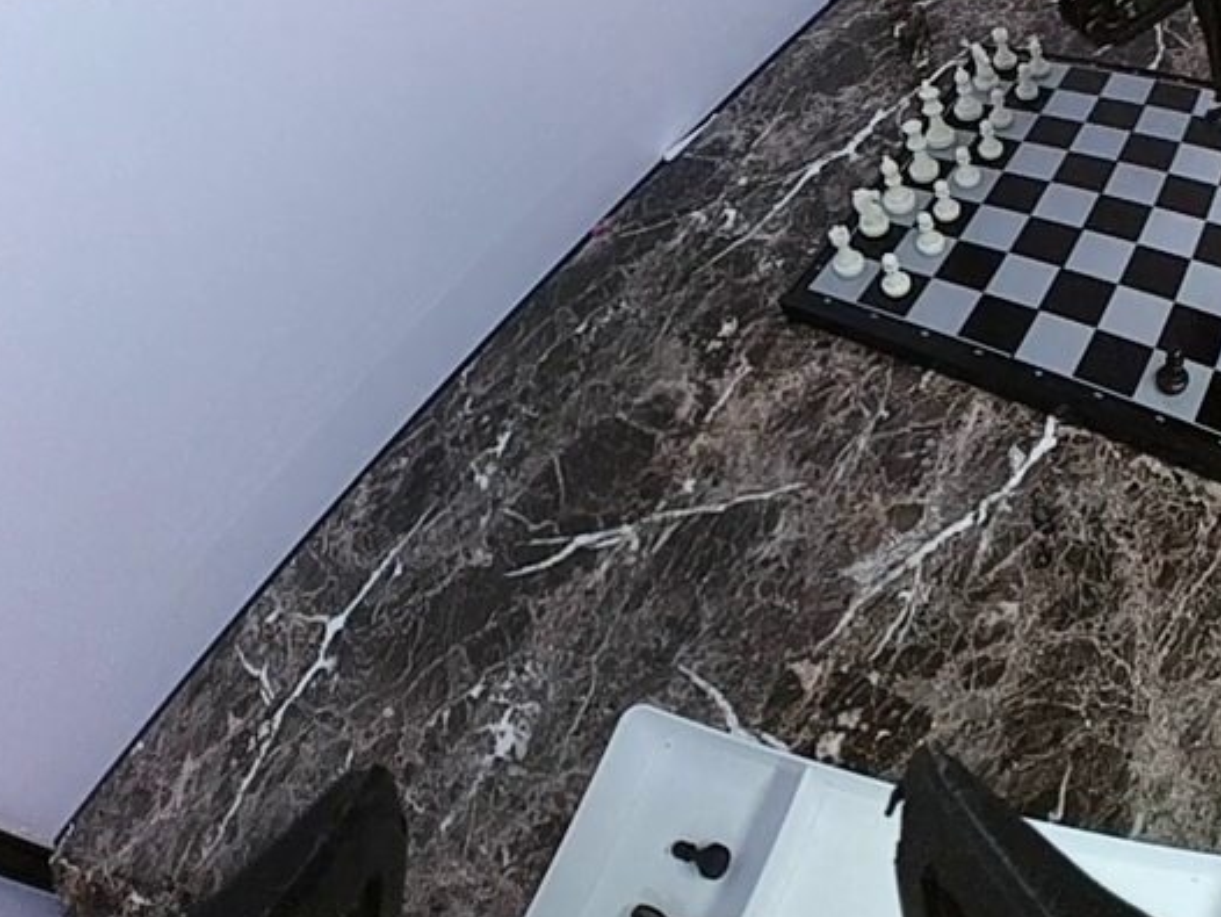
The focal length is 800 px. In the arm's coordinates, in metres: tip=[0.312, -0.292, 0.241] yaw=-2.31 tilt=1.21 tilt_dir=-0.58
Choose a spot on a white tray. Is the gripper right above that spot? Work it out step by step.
White tray: at (808, 834)
Going straight down, the gripper lands at: (896, 911)
Error right in the picture ≈ -0.031 m
Error up in the picture ≈ 0.037 m
Picture right, in the arm's axes = (cos(yaw), sin(yaw)) = (cos(-2.31), sin(-2.31)) = (-0.674, -0.739)
Picture up, in the arm's axes = (-sin(yaw), cos(yaw)) = (0.739, -0.674)
Move = error right × picture right + error up × picture up = -0.031 × (-0.674, -0.739) + 0.037 × (0.739, -0.674) = (0.048, -0.002) m
Target = tip + move = (0.312, -0.292) + (0.048, -0.002) = (0.360, -0.294) m
Distance to move = √(0.048² + (-0.002)²) = 0.048 m
Lined up (within 0.02 m)? 0.048 ≥ 0.02, so no
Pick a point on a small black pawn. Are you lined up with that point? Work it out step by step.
Small black pawn: at (711, 860)
Going straight down, the gripper lands at: (896, 911)
Error right in the picture ≈ -0.069 m
Error up in the picture ≈ 0.029 m
Picture right, in the arm's axes = (cos(yaw), sin(yaw)) = (cos(-2.31), sin(-2.31)) = (-0.674, -0.739)
Picture up, in the arm's axes = (-sin(yaw), cos(yaw)) = (0.739, -0.674)
Move = error right × picture right + error up × picture up = -0.069 × (-0.674, -0.739) + 0.029 × (0.739, -0.674) = (0.068, 0.031) m
Target = tip + move = (0.312, -0.292) + (0.068, 0.031) = (0.380, -0.261) m
Distance to move = √(0.068² + 0.031²) = 0.075 m
Lined up (within 0.02 m)? 0.075 ≥ 0.02, so no
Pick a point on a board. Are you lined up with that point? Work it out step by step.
Board: at (1113, 244)
Going straight down, the gripper lands at: (896, 911)
Error right in the picture ≈ 0.181 m
Error up in the picture ≈ 0.276 m
Picture right, in the arm's axes = (cos(yaw), sin(yaw)) = (cos(-2.31), sin(-2.31)) = (-0.674, -0.739)
Picture up, in the arm's axes = (-sin(yaw), cos(yaw)) = (0.739, -0.674)
Move = error right × picture right + error up × picture up = 0.181 × (-0.674, -0.739) + 0.276 × (0.739, -0.674) = (0.082, -0.320) m
Target = tip + move = (0.312, -0.292) + (0.082, -0.320) = (0.394, -0.612) m
Distance to move = √(0.082² + (-0.320)²) = 0.330 m
Lined up (within 0.02 m)? 0.330 ≥ 0.02, so no
